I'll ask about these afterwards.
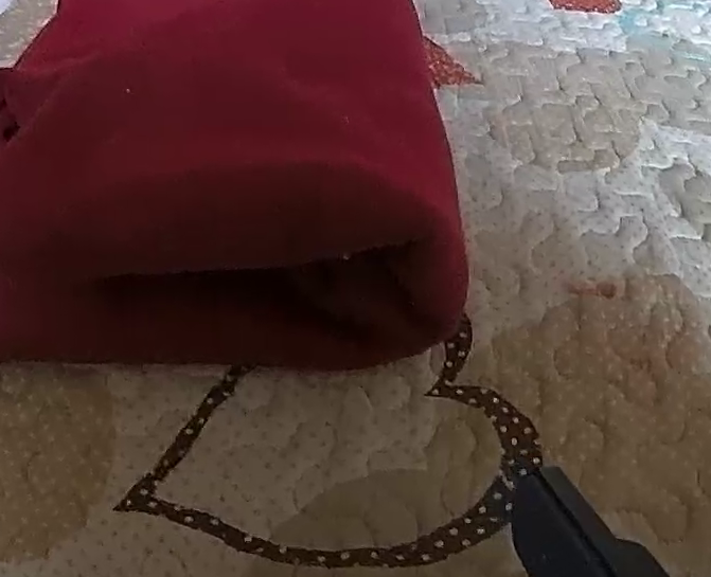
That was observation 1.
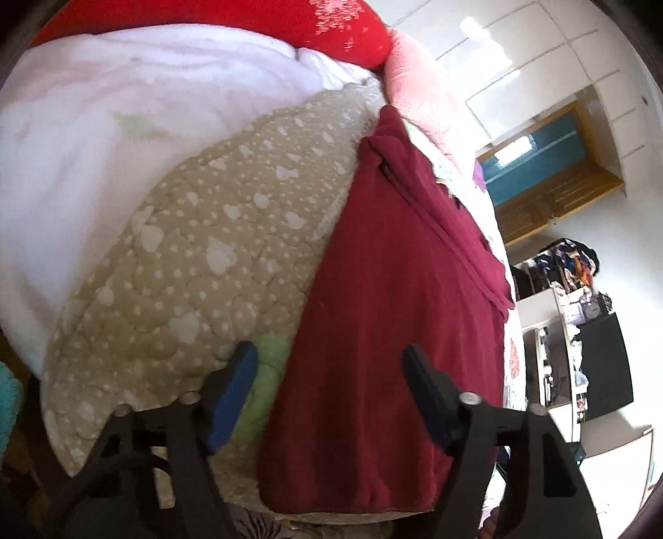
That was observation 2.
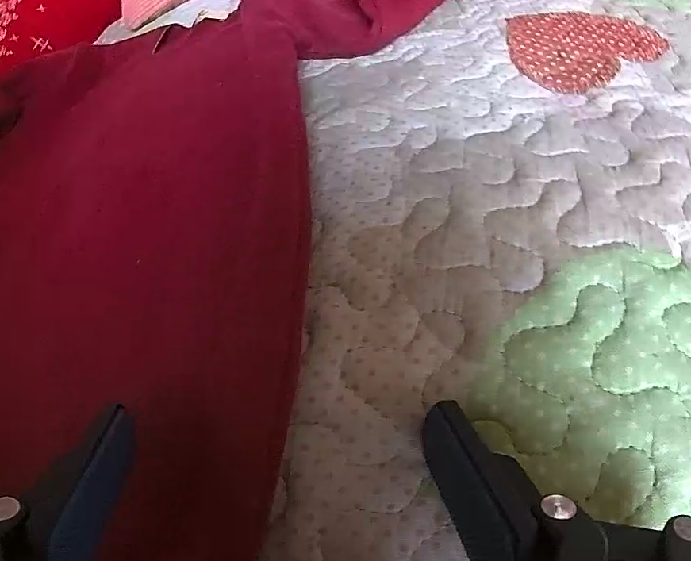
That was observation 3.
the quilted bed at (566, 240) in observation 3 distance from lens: 14.1 centimeters
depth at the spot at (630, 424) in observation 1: 20.5 centimeters
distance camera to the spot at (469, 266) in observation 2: 33.2 centimeters
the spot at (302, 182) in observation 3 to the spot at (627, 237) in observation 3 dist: 11.4 centimeters
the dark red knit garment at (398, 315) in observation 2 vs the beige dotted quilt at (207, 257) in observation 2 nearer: the beige dotted quilt
